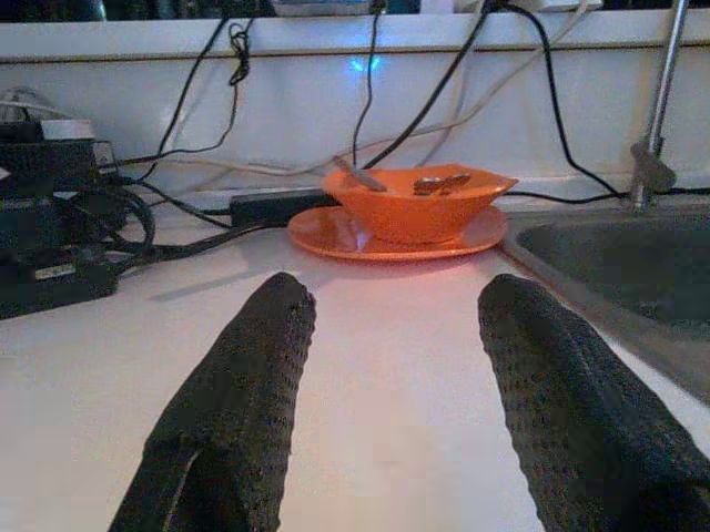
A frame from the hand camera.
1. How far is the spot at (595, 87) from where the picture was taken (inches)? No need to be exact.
23 inches
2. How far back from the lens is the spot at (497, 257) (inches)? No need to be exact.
16 inches
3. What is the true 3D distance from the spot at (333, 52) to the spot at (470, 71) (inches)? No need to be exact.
7 inches
